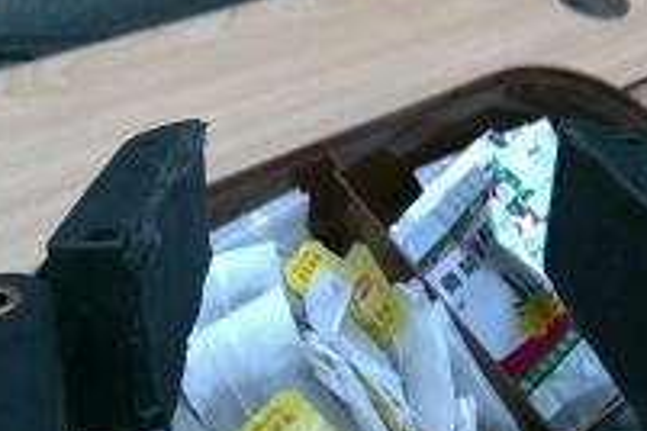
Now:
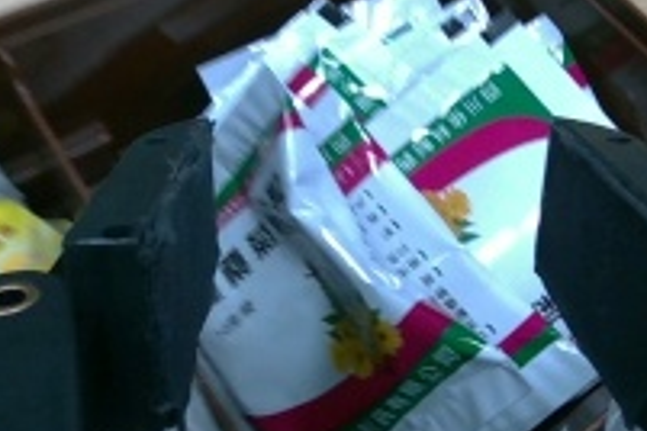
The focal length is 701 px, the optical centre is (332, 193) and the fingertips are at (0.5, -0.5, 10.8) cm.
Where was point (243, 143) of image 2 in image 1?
[456, 209]
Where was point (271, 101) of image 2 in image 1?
[478, 184]
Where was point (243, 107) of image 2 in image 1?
[458, 188]
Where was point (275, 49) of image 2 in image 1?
[462, 159]
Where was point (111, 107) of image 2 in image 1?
[362, 192]
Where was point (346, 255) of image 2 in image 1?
[530, 265]
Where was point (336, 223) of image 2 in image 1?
[521, 249]
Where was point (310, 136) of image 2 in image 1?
[501, 204]
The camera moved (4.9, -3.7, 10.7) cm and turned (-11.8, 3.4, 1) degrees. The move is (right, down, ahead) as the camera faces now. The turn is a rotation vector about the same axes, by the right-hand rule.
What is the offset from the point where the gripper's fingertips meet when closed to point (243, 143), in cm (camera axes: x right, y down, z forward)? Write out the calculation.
Match in image 1: (456, 209)
Lens distortion: small
With the camera's turn undone = (456, 209) rotated by (11.8, -3.4, -1) degrees = (414, 62)
Parallax in x = 414 - 243 = 171 px
Pixels from centre = 414 - 332 = 82 px
Depth = (focal length * move right - pixels from centre * move ahead) / parallax = (701 * 4.9 - 82 * 10.7) / 171 = (3434.9 - 877.4) / 171 = 2557.5 / 171 = 15.0 cm
Right of the camera = (x - centre x) * depth / focal length = (243 - 332) * 15.0 / 701 = -1.9 cm
Down from the camera = (y - centre y) * depth / focal length = (143 - 193) * 15.0 / 701 = -1.1 cm
Offset = (right, down, depth) - fingertips = (-1.9, -1.1, 15.0) - (0.5, -0.5, 10.8) = (-2.4, -0.6, 4.2) cm
Between the fingers? no
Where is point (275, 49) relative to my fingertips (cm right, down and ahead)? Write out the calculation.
Match in image 1: (462, 159)
Lens distortion: small
With the camera's turn undone = (462, 159) rotated by (11.8, -3.4, -1) degrees = (421, 10)
Parallax in x = 421 - 275 = 146 px
Pixels from centre = 421 - 332 = 89 px
Depth = (focal length * move right - pixels from centre * move ahead) / parallax = (701 * 4.9 - 89 * 10.7) / 146 = (3434.9 - 952.3) / 146 = 2482.6 / 146 = 17.0 cm
Right of the camera = (x - centre x) * depth / focal length = (275 - 332) * 17.0 / 701 = -1.4 cm
Down from the camera = (y - centre y) * depth / focal length = (49 - 193) * 17.0 / 701 = -3.5 cm
Offset = (right, down, depth) - fingertips = (-1.4, -3.5, 17.0) - (0.5, -0.5, 10.8) = (-1.9, -3.0, 6.2) cm
Between the fingers? no
